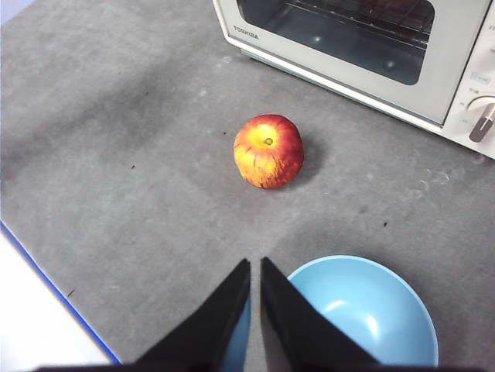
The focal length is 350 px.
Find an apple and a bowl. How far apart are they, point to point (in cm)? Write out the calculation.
Apple: at (268, 151), depth ≈ 33.7 cm
Bowl: at (363, 310), depth ≈ 30.4 cm
Gap across the image ≈ 16.3 cm
Depth gap = 33.7 − 30.4 = 3.3 cm
Total distance = √(gap across the image² + depth gap²) = √(16.3² + 3.3²) = 16.6 cm
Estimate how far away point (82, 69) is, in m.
0.551
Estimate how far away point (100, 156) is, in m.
0.455
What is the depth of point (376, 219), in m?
0.346
